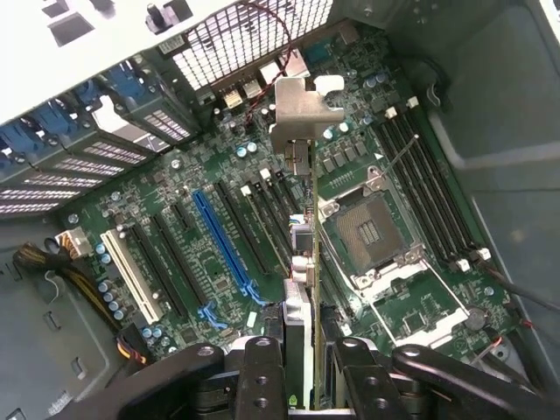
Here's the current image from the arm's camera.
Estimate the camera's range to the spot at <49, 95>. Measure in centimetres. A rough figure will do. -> 14 centimeters
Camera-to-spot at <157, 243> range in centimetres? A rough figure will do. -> 30 centimeters
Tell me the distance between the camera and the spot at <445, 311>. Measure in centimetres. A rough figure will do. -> 31 centimeters
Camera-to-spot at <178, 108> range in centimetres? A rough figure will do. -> 22 centimeters
